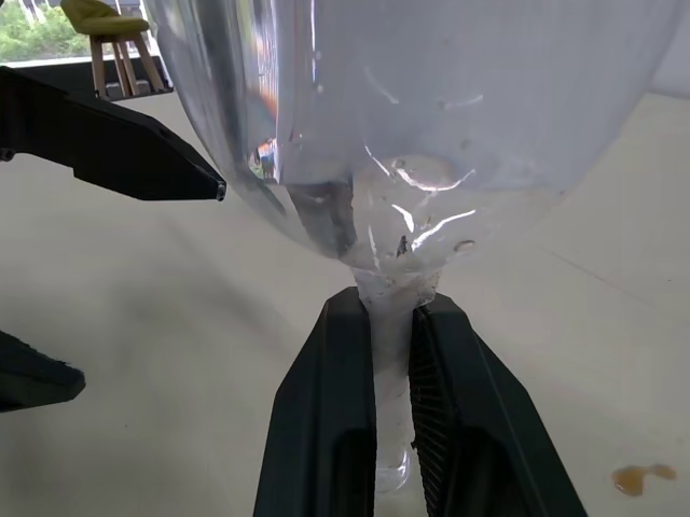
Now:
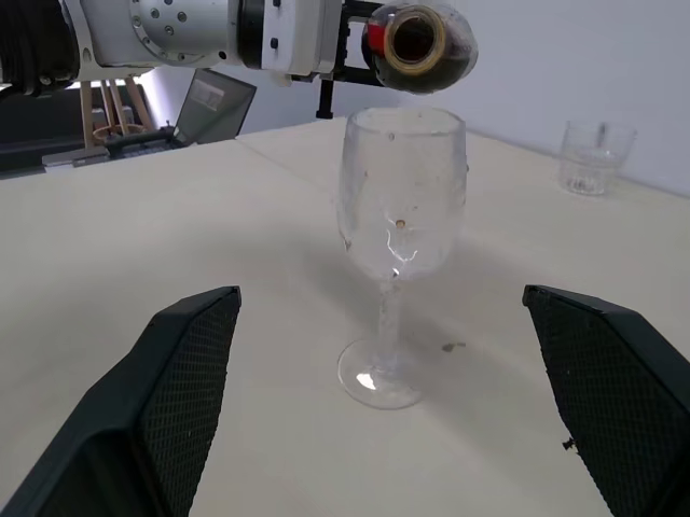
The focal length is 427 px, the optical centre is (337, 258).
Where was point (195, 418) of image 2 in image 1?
on the gripper
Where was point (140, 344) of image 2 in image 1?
on the gripper
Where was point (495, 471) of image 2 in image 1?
out of view
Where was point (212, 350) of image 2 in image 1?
on the gripper
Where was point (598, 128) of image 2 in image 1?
out of view
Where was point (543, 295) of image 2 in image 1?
on the gripper
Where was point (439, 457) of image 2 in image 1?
out of view
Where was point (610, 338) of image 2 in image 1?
on the gripper
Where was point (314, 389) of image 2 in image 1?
out of view
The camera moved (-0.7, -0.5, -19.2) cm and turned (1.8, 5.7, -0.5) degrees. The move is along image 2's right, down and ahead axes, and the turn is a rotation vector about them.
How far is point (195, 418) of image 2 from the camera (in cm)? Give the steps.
Same point in image 1: it moves with the camera, so can't triangulate
Depth ≈ 7.3 cm
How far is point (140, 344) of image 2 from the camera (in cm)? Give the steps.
Same point in image 1: it moves with the camera, so can't triangulate
Depth ≈ 7.0 cm
